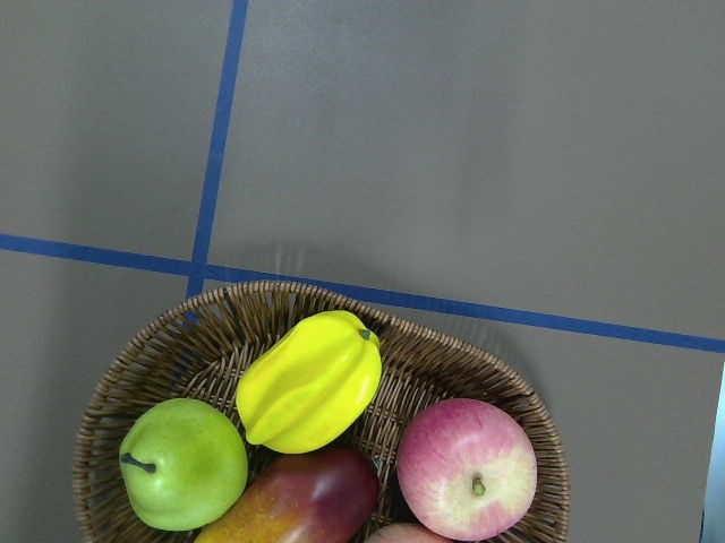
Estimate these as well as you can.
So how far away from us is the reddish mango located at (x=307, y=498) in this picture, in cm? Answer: 30.3 cm, roughly.
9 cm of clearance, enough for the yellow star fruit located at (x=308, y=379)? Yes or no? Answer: Yes.
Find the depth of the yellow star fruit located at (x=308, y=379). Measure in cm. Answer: Roughly 28.9 cm.
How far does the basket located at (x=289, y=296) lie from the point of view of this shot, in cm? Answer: Approximately 32.6 cm.
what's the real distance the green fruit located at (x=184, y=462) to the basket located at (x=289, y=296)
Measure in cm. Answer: I get 11.0 cm.
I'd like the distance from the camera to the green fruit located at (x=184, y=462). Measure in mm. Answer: Estimated at 287 mm.
